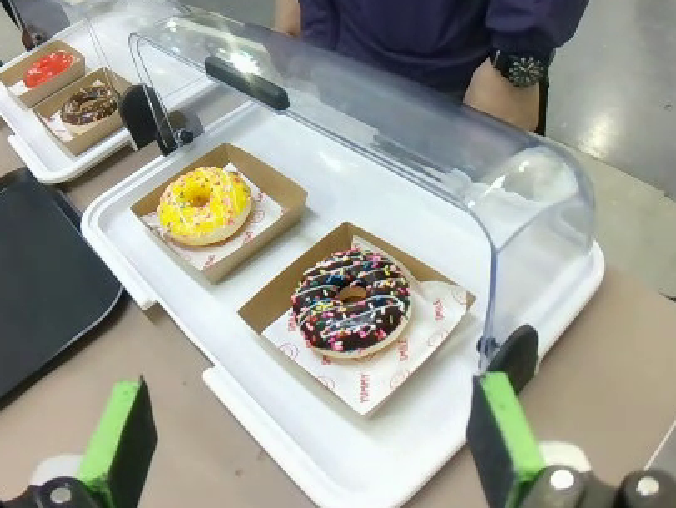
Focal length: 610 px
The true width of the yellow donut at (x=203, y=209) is 89 millimeters.
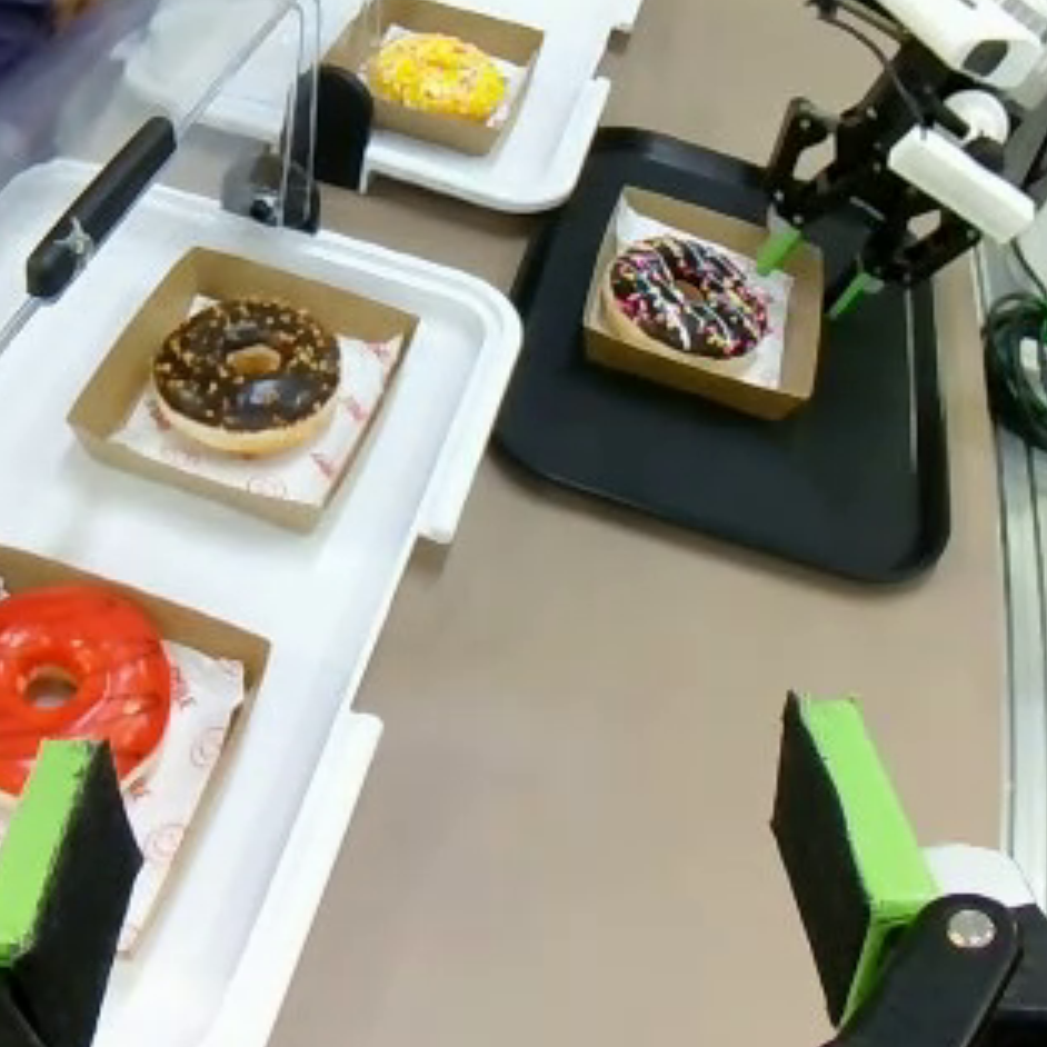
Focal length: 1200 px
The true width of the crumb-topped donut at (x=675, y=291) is 97 millimeters.
